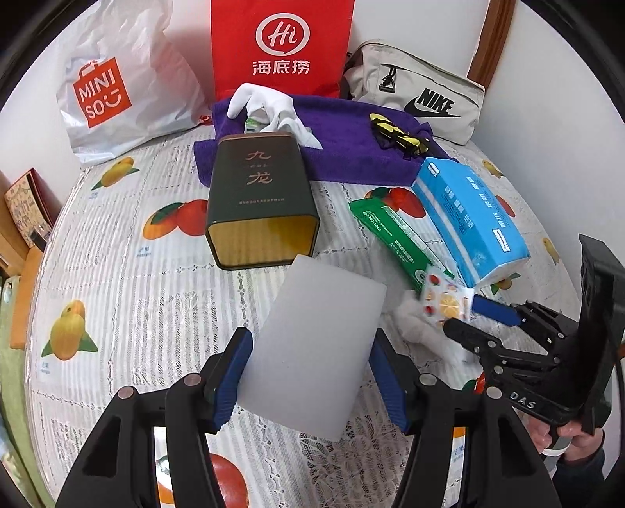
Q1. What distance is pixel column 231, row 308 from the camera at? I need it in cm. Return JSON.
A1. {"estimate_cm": 18.0}

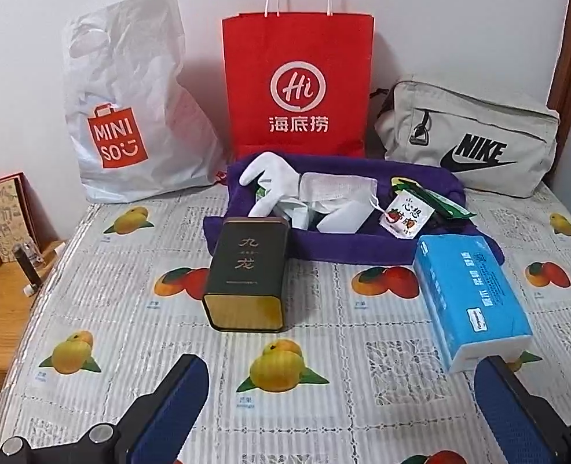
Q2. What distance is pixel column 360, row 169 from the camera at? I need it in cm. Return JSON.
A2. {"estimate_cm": 58.5}

